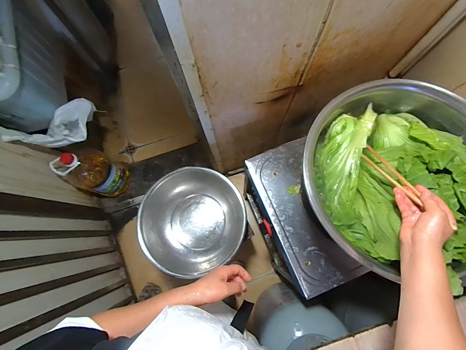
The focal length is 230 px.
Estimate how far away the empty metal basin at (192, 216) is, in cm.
79.5
